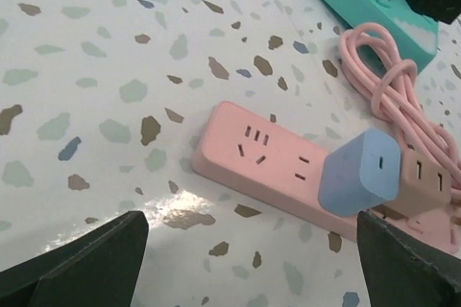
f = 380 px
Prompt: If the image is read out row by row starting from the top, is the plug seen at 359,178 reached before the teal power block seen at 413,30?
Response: no

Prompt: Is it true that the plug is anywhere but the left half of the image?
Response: yes

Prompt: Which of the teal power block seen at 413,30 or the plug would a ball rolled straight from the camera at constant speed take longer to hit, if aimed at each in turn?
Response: the teal power block

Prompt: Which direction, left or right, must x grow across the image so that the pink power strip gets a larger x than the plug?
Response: left

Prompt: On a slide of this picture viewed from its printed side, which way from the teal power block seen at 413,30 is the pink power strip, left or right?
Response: left

